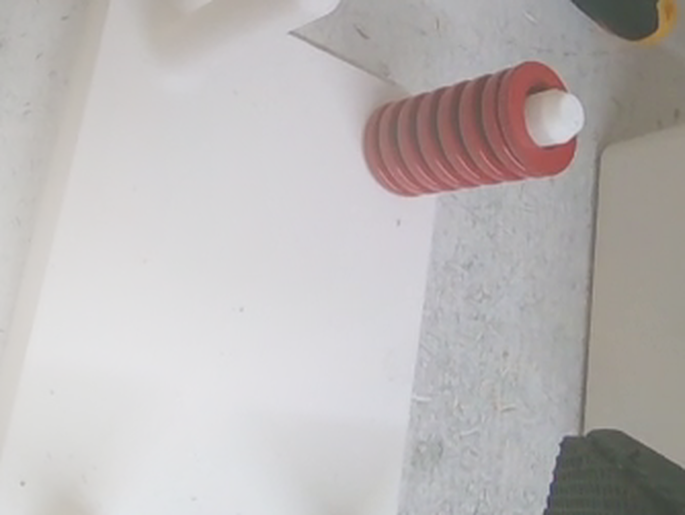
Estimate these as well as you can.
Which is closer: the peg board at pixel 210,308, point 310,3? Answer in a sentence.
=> Comparing how far the peg board at pixel 210,308 and point 310,3 are from the camera, the nearer is point 310,3.
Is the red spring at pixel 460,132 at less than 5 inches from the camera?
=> No
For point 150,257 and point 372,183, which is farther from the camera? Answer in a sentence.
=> Of the pair point 150,257 and point 372,183, the one farther out is point 372,183.
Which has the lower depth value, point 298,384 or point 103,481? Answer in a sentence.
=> Of point 298,384 and point 103,481, nearest the camera position is point 103,481.
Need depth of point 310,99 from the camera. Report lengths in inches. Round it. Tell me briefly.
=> Point 310,99 appears at a camera distance of 9 inches.
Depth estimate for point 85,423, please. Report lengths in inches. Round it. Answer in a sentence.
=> In this image, the depth of point 85,423 is roughly 7 inches.
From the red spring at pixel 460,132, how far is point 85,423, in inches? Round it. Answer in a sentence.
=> The distance of the red spring at pixel 460,132 from point 85,423 is about 5 inches.
